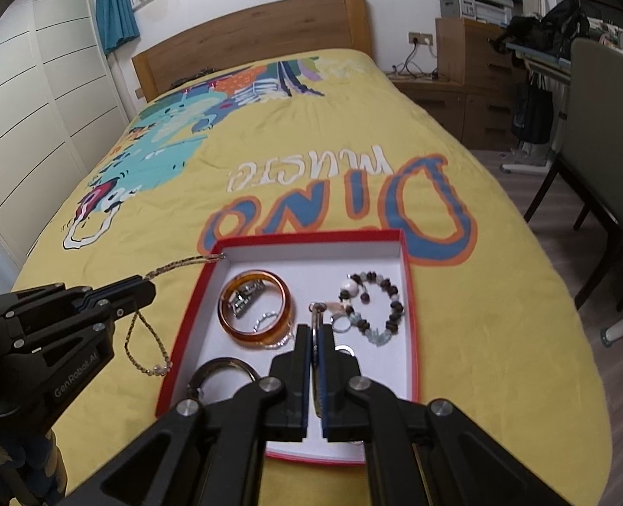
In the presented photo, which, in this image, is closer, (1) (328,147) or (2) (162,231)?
(2) (162,231)

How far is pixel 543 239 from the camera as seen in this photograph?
826 millimetres

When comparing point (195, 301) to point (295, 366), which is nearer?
point (295, 366)

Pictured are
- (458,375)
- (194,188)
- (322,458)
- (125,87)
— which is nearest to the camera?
(322,458)

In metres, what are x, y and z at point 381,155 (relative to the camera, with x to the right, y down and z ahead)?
(0.121, -0.171, 0.429)

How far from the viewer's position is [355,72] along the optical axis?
3.145ft

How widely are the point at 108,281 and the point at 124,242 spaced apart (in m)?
0.087

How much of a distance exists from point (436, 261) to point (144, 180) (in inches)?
25.67

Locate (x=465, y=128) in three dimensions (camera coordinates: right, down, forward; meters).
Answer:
(0.905, -0.745, 1.249)

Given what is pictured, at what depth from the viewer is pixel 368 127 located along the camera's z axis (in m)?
0.534

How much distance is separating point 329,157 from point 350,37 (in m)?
1.360

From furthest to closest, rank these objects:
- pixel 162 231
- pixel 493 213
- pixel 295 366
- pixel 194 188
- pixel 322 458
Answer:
pixel 194 188
pixel 162 231
pixel 493 213
pixel 322 458
pixel 295 366

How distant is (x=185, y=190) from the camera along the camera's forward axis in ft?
1.518

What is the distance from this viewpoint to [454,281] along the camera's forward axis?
0.793ft

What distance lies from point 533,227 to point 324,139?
103.6cm

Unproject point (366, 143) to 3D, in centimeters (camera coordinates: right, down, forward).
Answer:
(10.5, -21.0, 47.1)

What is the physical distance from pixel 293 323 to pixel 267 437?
0.179 meters

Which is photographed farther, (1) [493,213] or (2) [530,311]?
(1) [493,213]

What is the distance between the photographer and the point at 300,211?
0.342m

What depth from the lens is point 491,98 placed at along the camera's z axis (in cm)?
107.5

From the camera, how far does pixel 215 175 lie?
0.476 m

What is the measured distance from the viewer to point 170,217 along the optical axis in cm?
40.2

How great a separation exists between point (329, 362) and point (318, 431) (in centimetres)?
13.0
